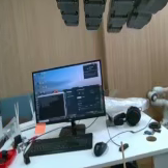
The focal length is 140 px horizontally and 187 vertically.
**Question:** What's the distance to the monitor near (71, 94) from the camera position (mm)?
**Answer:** 1089 millimeters

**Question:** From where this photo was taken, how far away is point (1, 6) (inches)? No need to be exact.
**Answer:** 101 inches

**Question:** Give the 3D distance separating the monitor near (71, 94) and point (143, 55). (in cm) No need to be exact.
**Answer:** 193 centimeters

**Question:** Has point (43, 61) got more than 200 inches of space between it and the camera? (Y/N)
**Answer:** N

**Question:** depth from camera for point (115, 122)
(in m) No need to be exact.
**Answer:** 1.08 meters

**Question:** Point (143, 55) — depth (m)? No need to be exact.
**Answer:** 2.55 meters

